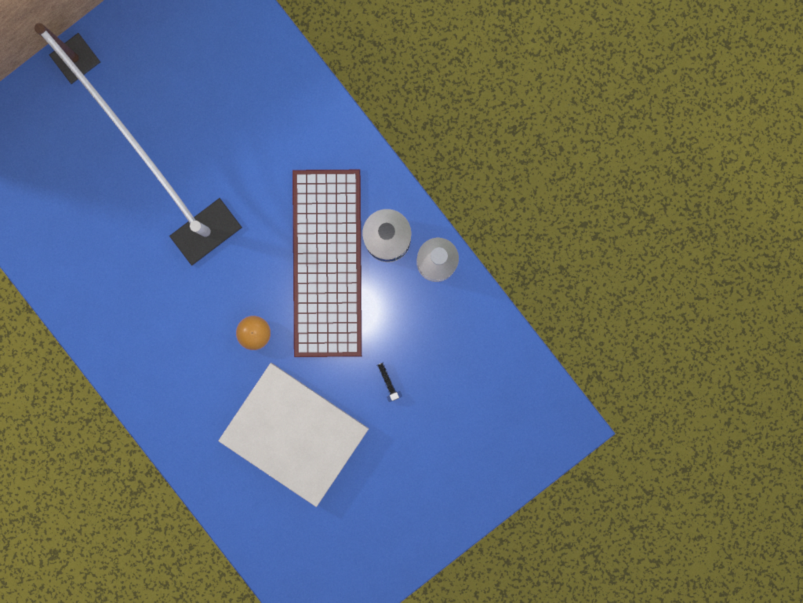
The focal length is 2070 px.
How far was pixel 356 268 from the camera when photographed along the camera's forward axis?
395.7 cm

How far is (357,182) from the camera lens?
396.0 cm

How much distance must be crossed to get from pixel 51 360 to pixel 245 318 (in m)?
0.839

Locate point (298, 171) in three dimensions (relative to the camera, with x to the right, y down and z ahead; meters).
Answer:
(-0.197, -0.248, 3.961)

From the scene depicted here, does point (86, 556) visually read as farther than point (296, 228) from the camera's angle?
Yes

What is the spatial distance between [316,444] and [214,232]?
45.0 centimetres

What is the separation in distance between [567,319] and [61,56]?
1.444 meters

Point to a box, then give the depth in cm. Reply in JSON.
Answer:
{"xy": [293, 434], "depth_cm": 392.6}

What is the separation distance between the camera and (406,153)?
4.618 metres

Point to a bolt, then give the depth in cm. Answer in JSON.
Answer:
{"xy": [389, 384], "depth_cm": 394.9}

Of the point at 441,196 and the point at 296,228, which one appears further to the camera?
the point at 441,196

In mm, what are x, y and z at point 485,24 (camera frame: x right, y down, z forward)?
(186, -617, 4623)

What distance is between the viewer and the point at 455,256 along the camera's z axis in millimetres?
3769

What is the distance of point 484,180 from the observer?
4617 millimetres

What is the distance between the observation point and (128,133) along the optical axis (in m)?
3.800

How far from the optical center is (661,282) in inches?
181.60

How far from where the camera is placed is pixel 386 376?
3.950 metres

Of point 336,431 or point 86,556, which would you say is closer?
point 336,431

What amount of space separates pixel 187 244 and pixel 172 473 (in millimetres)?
438
